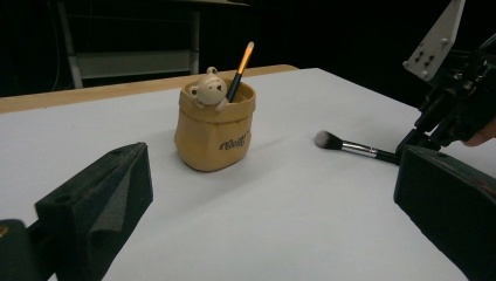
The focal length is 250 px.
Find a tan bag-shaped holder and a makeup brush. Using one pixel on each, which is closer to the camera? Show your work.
Tan bag-shaped holder: pixel (212, 137), depth ≈ 24.6 cm
Makeup brush: pixel (328, 142), depth ≈ 33.6 cm
Depths: 24.6 < 33.6
Answer: tan bag-shaped holder
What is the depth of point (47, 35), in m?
1.286
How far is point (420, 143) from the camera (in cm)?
31.0
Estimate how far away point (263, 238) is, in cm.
21.0
